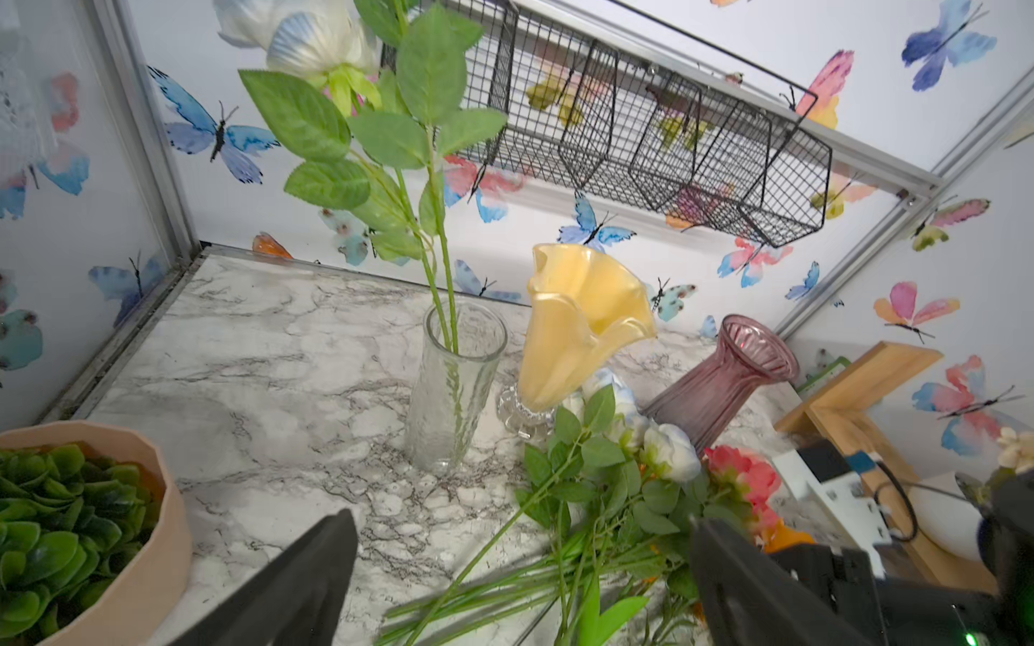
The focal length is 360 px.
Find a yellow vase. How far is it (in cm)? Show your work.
Location: (583, 324)
Endpoints: (528, 325), (647, 338)
Size in the image = √((647 − 528)² + (338 − 325)²) = 120 px
Actual size ≈ 12.2 cm
Depth = focal length × actual size / size in the image = 360 × 12.2 / 120 = 36.6 cm
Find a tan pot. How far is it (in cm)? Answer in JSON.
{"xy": [124, 617], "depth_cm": 22.6}
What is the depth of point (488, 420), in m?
0.502
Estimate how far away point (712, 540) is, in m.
0.084
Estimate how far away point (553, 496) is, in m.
0.419
